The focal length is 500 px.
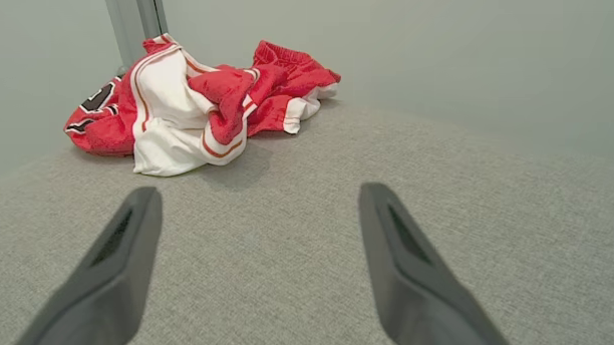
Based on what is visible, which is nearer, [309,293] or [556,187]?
[309,293]

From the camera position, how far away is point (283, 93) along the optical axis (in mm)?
493

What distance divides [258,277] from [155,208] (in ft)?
0.646

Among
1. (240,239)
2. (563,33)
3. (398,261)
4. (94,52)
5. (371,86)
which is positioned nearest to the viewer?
(398,261)

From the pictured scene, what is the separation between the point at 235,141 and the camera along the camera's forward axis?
0.366m

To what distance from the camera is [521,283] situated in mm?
272

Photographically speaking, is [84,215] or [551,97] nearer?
[84,215]

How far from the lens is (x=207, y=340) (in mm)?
255

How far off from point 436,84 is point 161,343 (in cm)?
63.3

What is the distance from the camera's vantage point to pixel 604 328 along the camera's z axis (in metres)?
0.245

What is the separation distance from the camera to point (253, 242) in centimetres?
31.6

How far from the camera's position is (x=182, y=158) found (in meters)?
0.401

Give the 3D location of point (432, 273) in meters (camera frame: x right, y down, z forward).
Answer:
(0.021, 0.017, 0.087)

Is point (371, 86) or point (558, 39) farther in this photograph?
point (371, 86)

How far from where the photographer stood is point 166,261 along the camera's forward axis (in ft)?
1.009

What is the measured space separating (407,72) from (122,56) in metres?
0.647

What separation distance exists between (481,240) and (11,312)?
11.30 inches

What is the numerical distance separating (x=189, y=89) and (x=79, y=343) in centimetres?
33.1

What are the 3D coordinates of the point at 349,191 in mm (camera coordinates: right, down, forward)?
(30, 13, 359)

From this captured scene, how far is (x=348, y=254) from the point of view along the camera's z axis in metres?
0.300

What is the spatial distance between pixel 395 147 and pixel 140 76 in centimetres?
23.0

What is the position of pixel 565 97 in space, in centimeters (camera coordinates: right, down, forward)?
(33.1, -9.7, 67.9)

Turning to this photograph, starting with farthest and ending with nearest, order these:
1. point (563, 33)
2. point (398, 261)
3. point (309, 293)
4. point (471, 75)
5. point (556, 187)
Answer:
1. point (471, 75)
2. point (563, 33)
3. point (556, 187)
4. point (309, 293)
5. point (398, 261)
